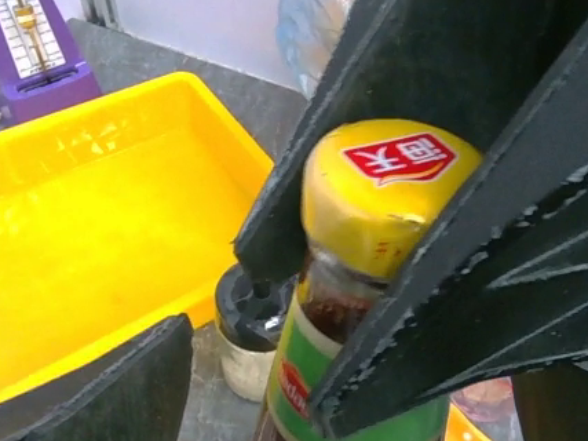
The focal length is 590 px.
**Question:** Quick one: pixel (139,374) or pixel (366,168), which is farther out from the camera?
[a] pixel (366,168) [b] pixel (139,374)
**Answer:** [b] pixel (139,374)

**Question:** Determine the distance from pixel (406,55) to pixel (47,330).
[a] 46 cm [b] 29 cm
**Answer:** [a] 46 cm

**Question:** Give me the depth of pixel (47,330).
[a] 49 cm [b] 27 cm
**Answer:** [a] 49 cm

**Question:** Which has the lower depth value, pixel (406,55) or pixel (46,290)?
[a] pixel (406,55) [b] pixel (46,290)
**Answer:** [a] pixel (406,55)

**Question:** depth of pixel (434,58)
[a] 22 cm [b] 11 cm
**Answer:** [b] 11 cm

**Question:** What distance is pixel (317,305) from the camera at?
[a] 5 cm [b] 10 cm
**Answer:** [b] 10 cm

